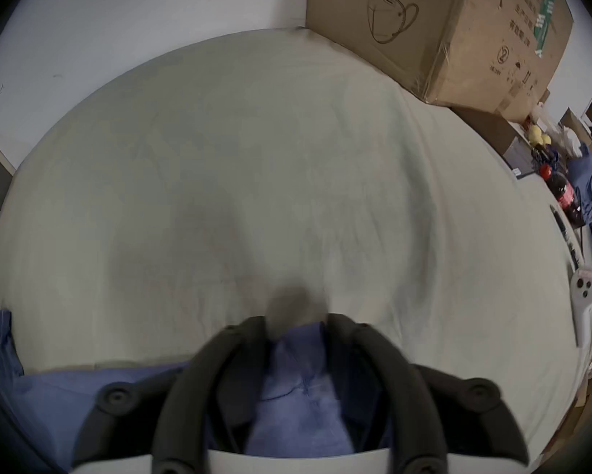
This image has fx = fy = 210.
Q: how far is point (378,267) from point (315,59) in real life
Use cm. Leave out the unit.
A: 35.6
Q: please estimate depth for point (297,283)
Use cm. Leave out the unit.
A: 11.6
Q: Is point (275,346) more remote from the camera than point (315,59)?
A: No
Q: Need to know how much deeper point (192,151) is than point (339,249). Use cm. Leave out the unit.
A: 3.6
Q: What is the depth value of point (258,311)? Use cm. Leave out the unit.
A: 10.9
